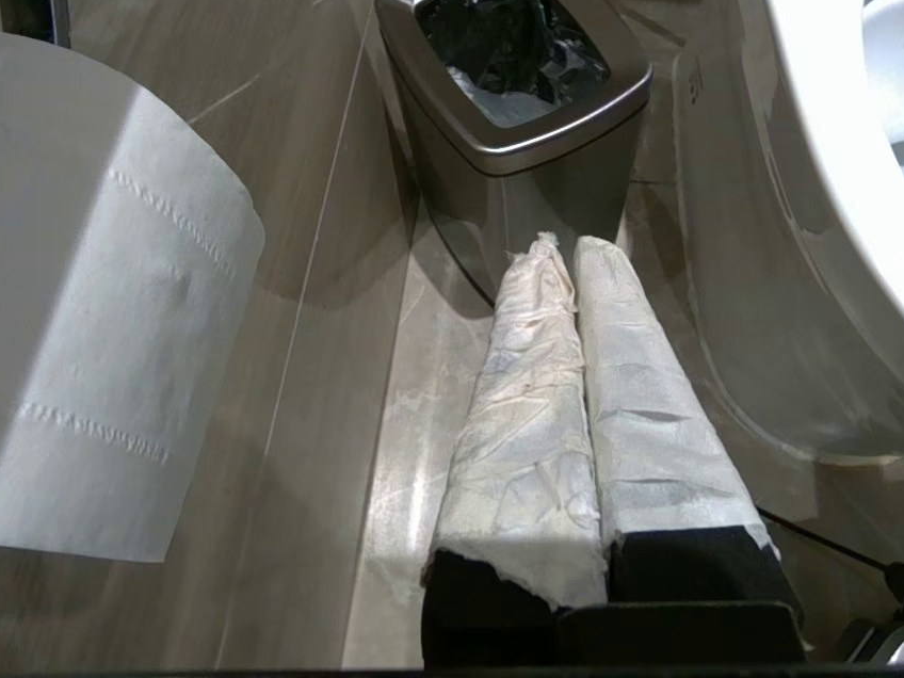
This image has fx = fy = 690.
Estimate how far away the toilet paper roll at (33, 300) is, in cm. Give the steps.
Actual size ≈ 10.0 cm
Edges: (5, 546), (63, 46)
Size in the image = sqrt((63 - 5)^2 + (546 - 46)^2) = 503 px
Depth = focal length * actual size / size in the image = 690 * 10.0 / 503 = 13.7 cm
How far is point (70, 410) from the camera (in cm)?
13.1
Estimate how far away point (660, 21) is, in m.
0.910
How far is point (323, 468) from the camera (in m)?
0.551
